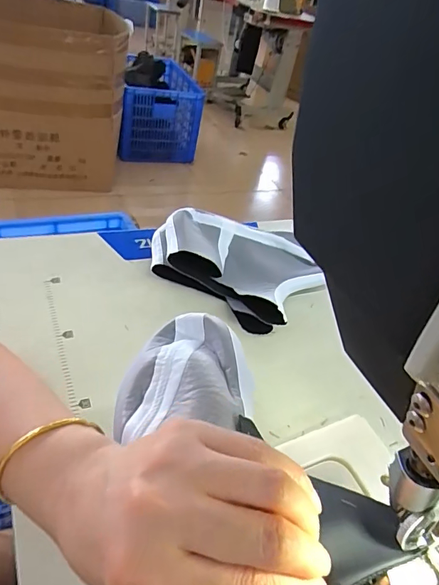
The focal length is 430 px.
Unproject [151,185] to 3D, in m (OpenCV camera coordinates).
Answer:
(-0.373, -0.587, 2.408)

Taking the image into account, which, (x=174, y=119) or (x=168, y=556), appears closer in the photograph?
(x=168, y=556)

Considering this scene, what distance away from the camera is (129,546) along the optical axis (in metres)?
0.148

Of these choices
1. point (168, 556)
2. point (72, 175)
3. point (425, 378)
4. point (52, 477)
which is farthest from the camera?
point (72, 175)

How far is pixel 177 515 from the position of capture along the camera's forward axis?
0.501ft

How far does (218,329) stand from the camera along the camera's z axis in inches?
11.92

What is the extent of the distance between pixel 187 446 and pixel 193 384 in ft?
0.276

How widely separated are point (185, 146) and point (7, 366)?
273.5cm

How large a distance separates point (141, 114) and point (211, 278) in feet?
7.084

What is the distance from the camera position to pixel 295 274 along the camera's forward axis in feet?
2.067

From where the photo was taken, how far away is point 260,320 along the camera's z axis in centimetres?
54.7

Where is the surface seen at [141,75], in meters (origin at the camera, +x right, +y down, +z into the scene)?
(-0.462, -1.282, 2.632)

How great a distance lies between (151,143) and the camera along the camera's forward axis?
266.0 cm

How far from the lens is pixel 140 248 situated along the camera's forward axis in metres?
0.662

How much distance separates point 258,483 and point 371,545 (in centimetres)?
7.7

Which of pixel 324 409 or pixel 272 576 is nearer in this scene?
pixel 272 576

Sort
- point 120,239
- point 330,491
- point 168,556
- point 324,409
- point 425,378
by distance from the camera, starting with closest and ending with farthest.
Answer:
1. point 425,378
2. point 168,556
3. point 330,491
4. point 324,409
5. point 120,239

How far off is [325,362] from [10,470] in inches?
16.19

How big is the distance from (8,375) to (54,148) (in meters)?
1.957

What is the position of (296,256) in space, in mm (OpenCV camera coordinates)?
(116, -54, 653)

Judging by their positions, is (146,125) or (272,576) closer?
(272,576)

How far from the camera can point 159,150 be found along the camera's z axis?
106.84 inches

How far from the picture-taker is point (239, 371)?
0.282m
